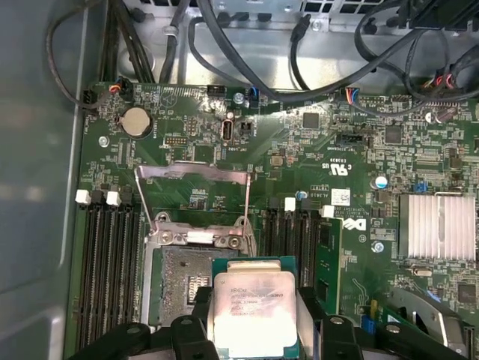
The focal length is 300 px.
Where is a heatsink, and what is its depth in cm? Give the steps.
Position in the image: (438, 224)
Edges: (436, 258), (438, 195)
Apparent span = sqrt((438 - 436)**2 + (258 - 195)**2) = 63 px
Real span ~ 4.1 cm
Distance from the camera = focal length * real span / apparent span = 300 * 4.1 / 63 = 19.5 cm
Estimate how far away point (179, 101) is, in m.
0.21
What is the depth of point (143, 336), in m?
0.10
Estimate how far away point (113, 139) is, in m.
0.21
